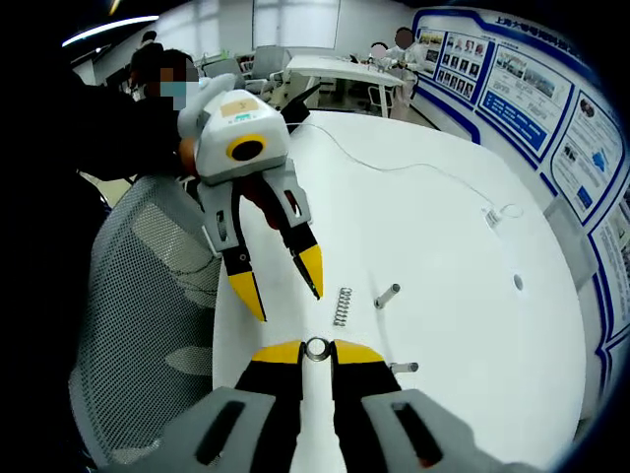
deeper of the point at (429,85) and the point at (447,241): the point at (429,85)
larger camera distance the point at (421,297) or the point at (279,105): the point at (279,105)
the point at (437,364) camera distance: 21.9 centimeters
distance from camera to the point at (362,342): 23.8 centimeters
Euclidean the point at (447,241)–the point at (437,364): 22.5 centimeters
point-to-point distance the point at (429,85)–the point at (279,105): 261.1 centimeters
